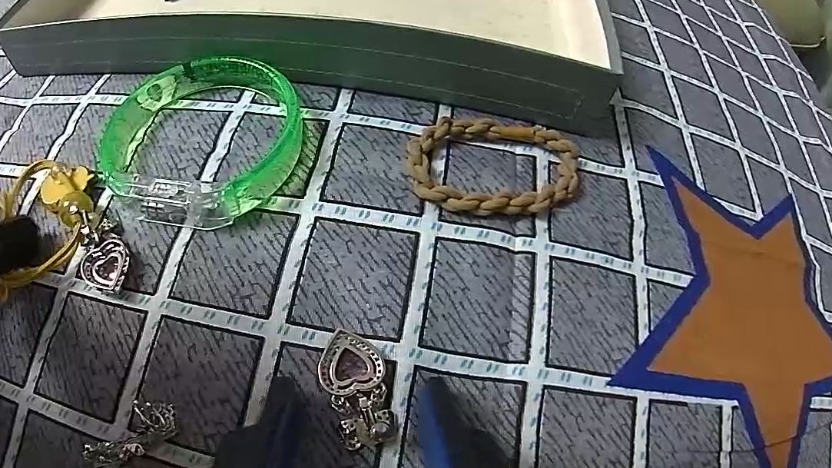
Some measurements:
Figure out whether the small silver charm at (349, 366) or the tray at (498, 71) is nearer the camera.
The small silver charm.
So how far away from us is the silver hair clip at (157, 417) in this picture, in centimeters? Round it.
12 centimeters.
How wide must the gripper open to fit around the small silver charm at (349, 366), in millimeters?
15 millimeters.
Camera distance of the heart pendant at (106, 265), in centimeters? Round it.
14 centimeters.
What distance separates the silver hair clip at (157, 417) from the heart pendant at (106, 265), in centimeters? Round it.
5 centimeters.
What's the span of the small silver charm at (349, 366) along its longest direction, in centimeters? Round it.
3 centimeters.
